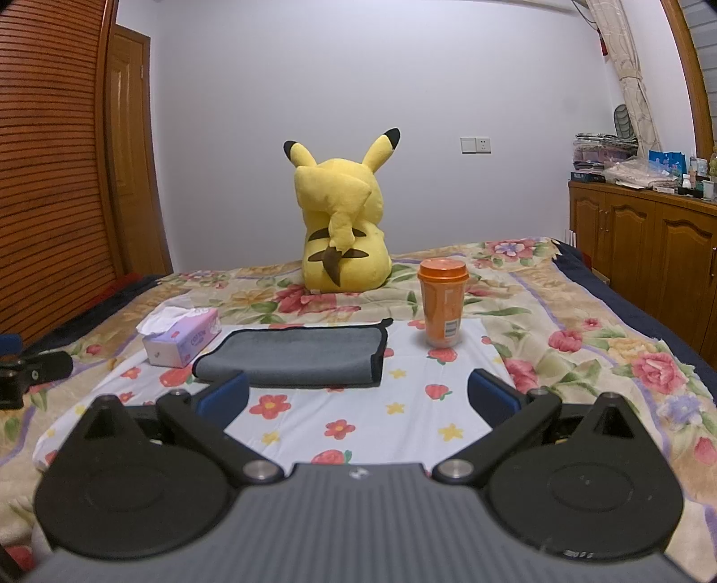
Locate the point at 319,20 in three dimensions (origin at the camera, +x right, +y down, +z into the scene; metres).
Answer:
(-0.233, -1.522, 1.366)

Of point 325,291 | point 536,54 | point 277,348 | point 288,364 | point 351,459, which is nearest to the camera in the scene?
point 351,459

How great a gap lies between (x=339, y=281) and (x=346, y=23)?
155.9cm

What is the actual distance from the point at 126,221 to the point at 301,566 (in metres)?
1.999

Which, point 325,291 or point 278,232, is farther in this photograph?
point 278,232

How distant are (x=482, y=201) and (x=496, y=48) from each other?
916 millimetres

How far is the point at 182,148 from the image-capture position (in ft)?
5.452

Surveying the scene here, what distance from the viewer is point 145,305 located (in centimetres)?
79.8

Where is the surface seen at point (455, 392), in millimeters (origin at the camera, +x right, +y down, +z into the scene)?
(121, 125, 398)

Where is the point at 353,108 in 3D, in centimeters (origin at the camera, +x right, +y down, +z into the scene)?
(-3.9, -97.4, 155.1)

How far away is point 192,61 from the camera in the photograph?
146.1cm

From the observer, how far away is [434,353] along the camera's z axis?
1.634 ft

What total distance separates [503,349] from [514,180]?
1446 millimetres

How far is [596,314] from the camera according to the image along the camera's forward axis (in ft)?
1.836

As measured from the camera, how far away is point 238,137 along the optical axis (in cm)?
163.0

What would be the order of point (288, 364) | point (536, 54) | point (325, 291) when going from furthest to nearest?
1. point (536, 54)
2. point (325, 291)
3. point (288, 364)

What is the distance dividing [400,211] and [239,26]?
1513 millimetres

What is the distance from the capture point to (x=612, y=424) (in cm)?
6.6

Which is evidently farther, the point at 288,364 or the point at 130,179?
the point at 130,179

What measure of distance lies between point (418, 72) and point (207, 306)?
5.025ft

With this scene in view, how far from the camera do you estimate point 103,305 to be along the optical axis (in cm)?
74.7

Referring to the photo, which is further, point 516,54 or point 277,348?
point 516,54

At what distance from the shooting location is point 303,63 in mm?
1469
